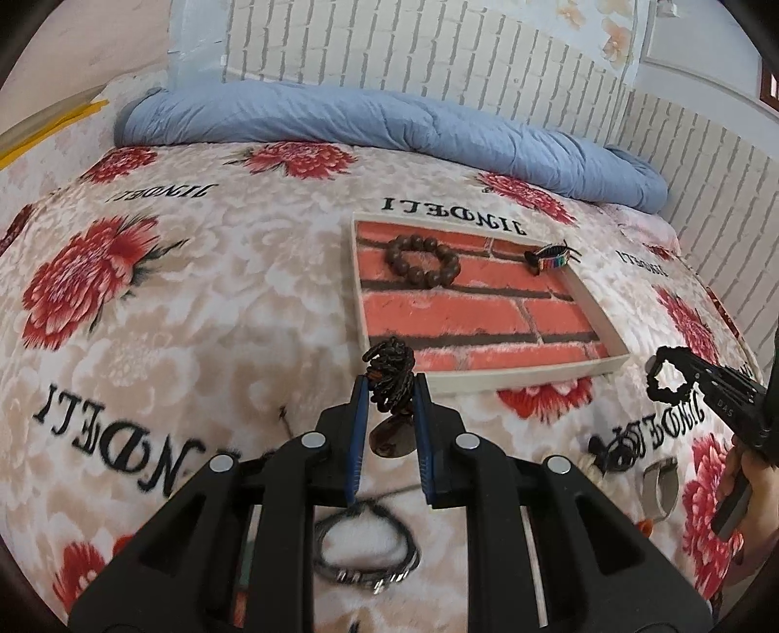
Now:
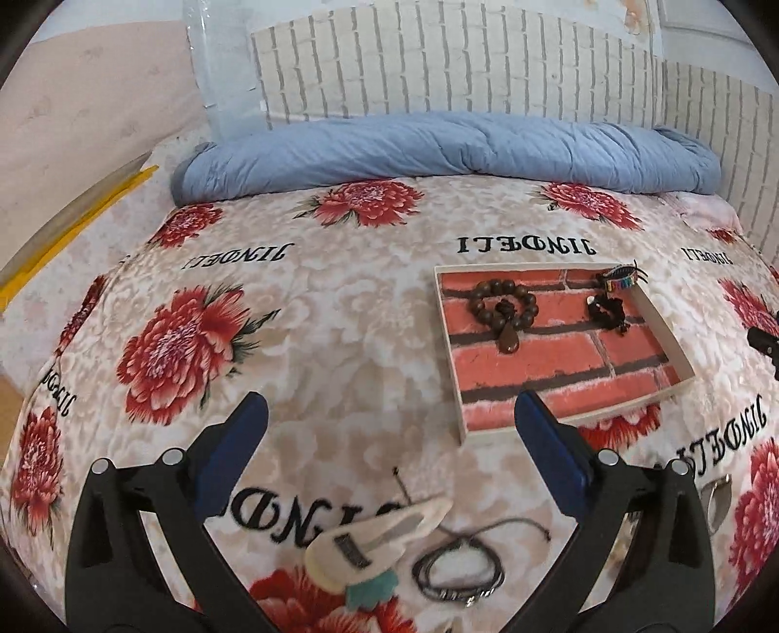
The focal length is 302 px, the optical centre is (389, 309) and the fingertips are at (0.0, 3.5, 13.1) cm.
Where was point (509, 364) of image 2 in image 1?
[424, 315]
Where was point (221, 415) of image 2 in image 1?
[108, 338]
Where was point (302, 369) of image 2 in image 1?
[197, 295]
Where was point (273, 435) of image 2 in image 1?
[155, 361]
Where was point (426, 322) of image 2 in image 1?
[337, 262]
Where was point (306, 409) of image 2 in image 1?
[195, 336]
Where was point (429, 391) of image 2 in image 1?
[330, 327]
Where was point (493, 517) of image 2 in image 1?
[402, 480]
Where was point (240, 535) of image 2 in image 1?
[105, 478]
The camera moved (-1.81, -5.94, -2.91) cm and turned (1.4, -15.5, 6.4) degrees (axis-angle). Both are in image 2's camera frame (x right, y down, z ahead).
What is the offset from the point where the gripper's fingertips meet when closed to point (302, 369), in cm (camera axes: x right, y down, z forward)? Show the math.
In image 1: (197, 295)
Lens distortion: large, but it mostly cancels out here
Without the rotation = (197, 295) rotated by (-1.4, 15.5, -6.4) degrees = (297, 318)
Shift in y = 318 - 369 = -51 px
Pixels from centre = 318 - 309 = 9 px
Depth = (focal length * move down - pixels from centre * move ahead) / shift = (302 * (-5.94) - 9 * (-2.91)) / (-51) = (-1793.88 - (-26.19)) / (-51) = -1767.69 / (-51) = 34.7 cm
Right of the camera: about -10.5 cm
Down from the camera: about 7.2 cm
From the fingertips = (right, down, depth) - fingertips = (-10.5, 7.2, 34.7) - (0.0, 3.5, 13.1) = (-10.5, 3.7, 21.6) cm
Is that point where the fingertips would close? no
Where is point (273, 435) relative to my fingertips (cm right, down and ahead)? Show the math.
In image 1: (155, 361)
Lens distortion: large, but it mostly cancels out here
Without the rotation = (155, 361) rotated by (-1.4, 15.5, -6.4) degrees = (271, 379)
Shift in y = 379 - 435 = -56 px
Pixels from centre = 379 - 309 = 70 px
Depth = (focal length * move down - pixels from centre * move ahead) / shift = (302 * (-5.94) - 70 * (-2.91)) / (-56) = (-1793.88 - (-203.7)) / (-56) = -1590.18 / (-56) = 28.4 cm
Right of the camera: about -12.3 cm
Down from the camera: about 13.3 cm
From the fingertips = (right, down, depth) - fingertips = (-12.3, 13.3, 28.4) - (0.0, 3.5, 13.1) = (-12.3, 9.8, 15.3) cm
Is that point where the fingertips would close? no
